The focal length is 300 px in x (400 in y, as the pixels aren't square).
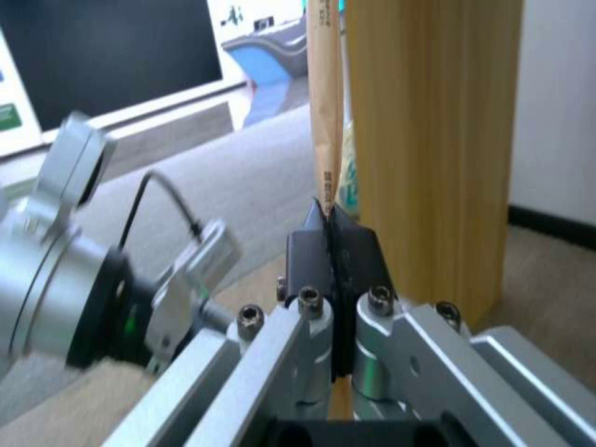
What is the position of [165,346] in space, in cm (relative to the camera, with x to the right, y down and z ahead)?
(-12.7, 8.7, 28.6)

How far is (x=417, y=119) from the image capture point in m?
0.432

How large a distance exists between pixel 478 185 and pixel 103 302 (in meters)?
0.607

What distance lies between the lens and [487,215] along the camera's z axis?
61.5cm

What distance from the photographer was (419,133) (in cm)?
44.3

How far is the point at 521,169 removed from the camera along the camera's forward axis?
2.798 ft

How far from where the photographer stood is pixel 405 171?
0.445 m

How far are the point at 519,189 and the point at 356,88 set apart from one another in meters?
0.762

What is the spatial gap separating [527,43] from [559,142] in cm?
20.6

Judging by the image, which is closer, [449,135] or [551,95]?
[449,135]

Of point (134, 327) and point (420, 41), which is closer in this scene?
point (134, 327)

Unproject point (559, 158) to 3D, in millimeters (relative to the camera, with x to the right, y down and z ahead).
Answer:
(671, -129, 769)

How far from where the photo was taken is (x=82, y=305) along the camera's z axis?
25.8 centimetres

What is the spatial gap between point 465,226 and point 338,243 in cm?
54.7

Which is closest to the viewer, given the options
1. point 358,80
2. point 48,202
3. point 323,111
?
point 323,111

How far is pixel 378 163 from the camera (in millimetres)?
410

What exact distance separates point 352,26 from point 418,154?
18.1 centimetres

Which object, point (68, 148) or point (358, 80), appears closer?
point (68, 148)

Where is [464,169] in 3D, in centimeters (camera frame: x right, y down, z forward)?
(29.1, -7.2, 52.8)

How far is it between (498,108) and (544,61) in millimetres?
340

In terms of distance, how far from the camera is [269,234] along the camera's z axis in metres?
1.090

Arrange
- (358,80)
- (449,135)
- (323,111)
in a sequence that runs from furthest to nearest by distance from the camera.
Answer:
1. (449,135)
2. (358,80)
3. (323,111)

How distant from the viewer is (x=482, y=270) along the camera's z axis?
0.662 metres
